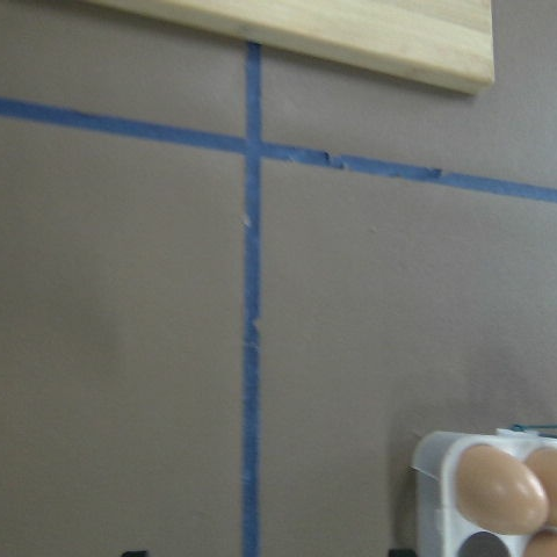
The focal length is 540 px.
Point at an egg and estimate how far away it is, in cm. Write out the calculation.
Position in the image: (501, 496)
Endpoints: (483, 527), (517, 459)
Size in the image = sqrt((517 - 483)^2 + (527 - 459)^2) = 76 px
Physical size: about 4.1 cm
Depth = focal length * physical size / size in the image = 540 * 4.1 / 76 = 29.1 cm
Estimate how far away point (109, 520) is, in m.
0.273
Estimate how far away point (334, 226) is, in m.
0.331
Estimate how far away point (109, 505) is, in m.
0.274
